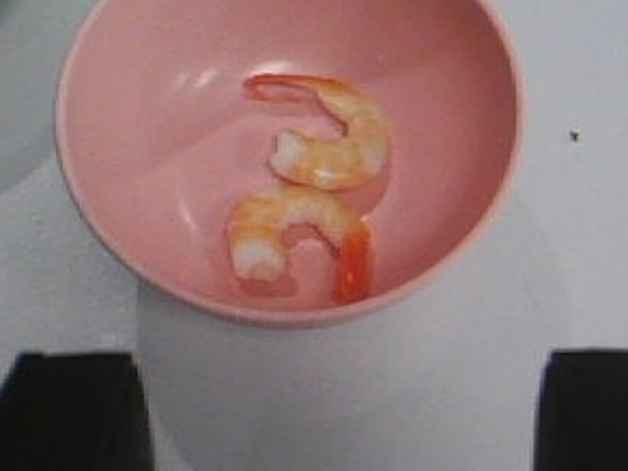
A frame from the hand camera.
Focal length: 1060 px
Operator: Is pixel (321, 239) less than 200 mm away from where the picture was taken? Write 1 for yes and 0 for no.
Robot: 0
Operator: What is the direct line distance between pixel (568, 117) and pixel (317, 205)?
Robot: about 98 mm
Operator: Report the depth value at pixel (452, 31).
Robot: about 330 mm
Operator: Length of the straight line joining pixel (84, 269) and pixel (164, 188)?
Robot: about 38 mm
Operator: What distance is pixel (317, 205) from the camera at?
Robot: about 338 mm
